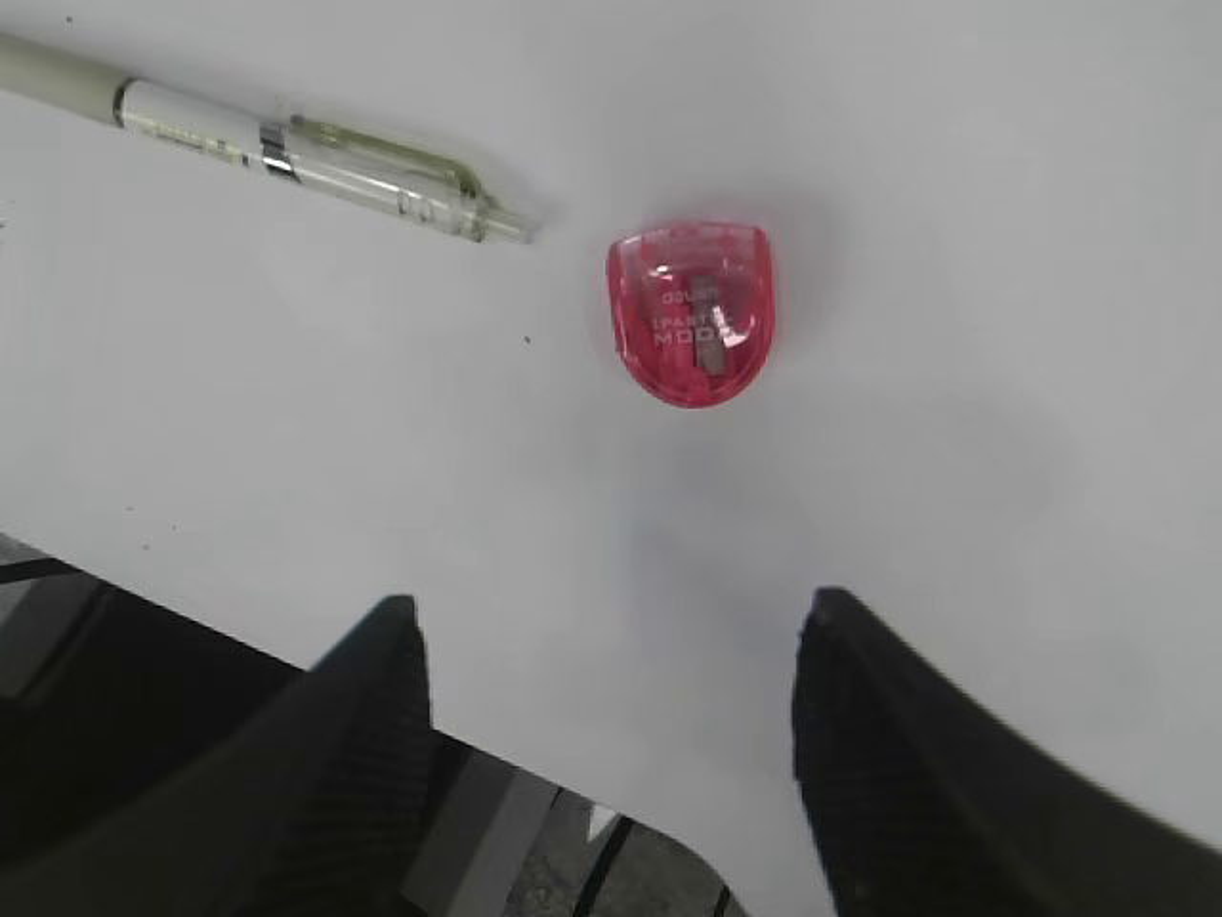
Grasp planning: width of the red pencil sharpener, in cm? A rough figure will do.
-> 4 cm
What's the range from the camera to the red pencil sharpener?
(A) 21 cm
(B) 42 cm
(C) 85 cm
(D) 172 cm
-> A
